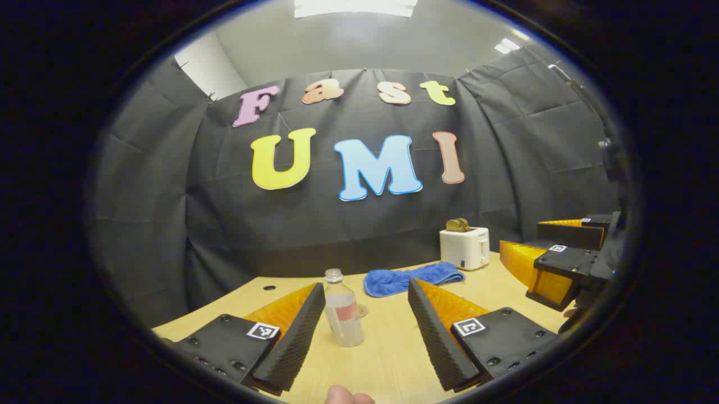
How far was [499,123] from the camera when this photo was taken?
2.555 feet

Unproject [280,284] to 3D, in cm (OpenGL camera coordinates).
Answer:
(-36.7, -40.8, -70.2)

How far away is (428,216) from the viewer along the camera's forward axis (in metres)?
0.810

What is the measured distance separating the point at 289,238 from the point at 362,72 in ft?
3.960

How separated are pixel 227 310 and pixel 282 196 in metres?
0.616

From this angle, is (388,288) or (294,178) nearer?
(388,288)

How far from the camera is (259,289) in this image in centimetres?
63.6

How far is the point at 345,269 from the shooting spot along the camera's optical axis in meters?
0.784

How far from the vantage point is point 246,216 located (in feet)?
2.522

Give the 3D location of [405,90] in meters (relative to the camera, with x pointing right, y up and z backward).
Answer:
(0.274, 0.806, -0.848)

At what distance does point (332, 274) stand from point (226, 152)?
0.992 metres

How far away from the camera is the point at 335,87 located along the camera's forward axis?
2.740 feet

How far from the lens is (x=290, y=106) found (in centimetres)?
81.8

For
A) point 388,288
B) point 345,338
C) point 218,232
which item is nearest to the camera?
point 345,338

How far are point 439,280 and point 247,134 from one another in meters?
1.217

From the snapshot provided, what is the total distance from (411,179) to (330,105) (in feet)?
2.069

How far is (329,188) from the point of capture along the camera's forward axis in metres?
0.795

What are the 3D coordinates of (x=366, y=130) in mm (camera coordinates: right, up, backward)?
(32, 435, -824)

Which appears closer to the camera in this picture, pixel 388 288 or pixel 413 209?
pixel 388 288

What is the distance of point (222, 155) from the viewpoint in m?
0.778

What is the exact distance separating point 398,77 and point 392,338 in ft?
4.633

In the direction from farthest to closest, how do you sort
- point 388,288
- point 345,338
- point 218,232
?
1. point 218,232
2. point 388,288
3. point 345,338

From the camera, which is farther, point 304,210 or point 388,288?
point 304,210
